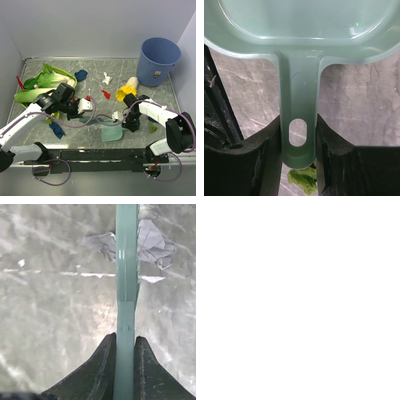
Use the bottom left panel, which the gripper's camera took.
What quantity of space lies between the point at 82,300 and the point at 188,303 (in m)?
0.112

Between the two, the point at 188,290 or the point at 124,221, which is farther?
the point at 188,290

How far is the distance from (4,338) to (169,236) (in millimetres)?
210

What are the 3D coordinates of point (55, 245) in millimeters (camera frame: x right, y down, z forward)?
(-44, -59, 331)

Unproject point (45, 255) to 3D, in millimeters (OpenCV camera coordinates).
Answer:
(-54, -49, 334)

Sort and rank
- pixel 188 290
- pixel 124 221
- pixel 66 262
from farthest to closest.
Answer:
pixel 66 262 → pixel 188 290 → pixel 124 221

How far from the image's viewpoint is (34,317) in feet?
1.125

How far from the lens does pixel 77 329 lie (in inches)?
13.18

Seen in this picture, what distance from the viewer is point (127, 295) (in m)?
0.131

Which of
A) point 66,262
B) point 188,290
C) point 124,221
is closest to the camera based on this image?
point 124,221

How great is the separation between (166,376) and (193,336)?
0.234 meters

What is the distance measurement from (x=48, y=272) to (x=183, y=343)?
16.2 cm

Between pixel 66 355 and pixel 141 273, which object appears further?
pixel 66 355

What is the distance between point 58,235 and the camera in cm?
32.9

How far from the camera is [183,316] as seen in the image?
12.27 inches

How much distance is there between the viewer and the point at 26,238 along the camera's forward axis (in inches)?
13.22

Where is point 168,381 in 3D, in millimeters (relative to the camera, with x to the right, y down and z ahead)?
(21, 23, 87)

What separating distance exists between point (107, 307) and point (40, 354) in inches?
3.56

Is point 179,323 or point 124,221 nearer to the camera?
point 124,221

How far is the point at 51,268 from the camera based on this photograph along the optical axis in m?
0.334

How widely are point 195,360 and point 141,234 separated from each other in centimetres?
14.4

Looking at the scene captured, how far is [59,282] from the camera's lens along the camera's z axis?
1.094ft

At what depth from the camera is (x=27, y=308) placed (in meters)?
0.343
